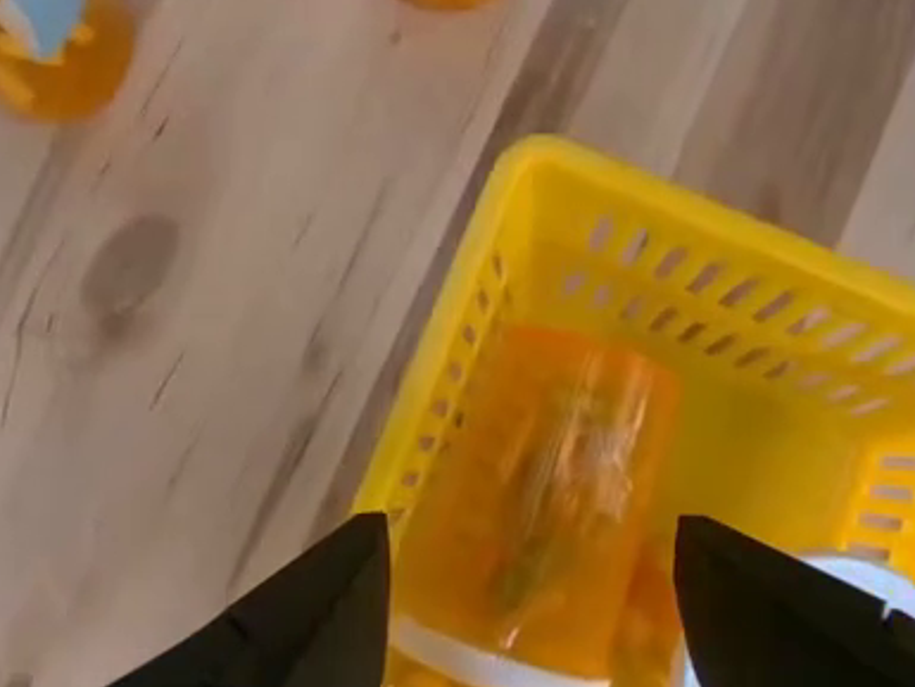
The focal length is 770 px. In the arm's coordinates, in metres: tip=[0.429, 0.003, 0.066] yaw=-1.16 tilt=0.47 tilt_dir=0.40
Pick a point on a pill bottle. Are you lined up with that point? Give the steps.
Pill bottle: at (533, 490)
Where the gripper would land: (526, 529)
Gap right in the picture ≈ 0.001 m
Gap up in the picture ≈ 0.007 m
Picture right, in the arm's axes = (cos(yaw), sin(yaw)) = (cos(-1.16), sin(-1.16)) = (0.399, -0.917)
Picture up, in the arm's axes = (-sin(yaw), cos(yaw)) = (0.917, 0.399)
Move = gap right * picture right + gap up * picture up = 0.001 * (0.399, -0.917) + 0.007 * (0.917, 0.399) = (0.007, 0.002) m
Target = tip + move = (0.429, 0.003) + (0.007, 0.002) = (0.436, 0.005) m
Length of the move = sqrt(0.007^2 + 0.002^2) = 0.007 m
Lined up (within 0.02 m)? 0.007 < 0.02, so yes
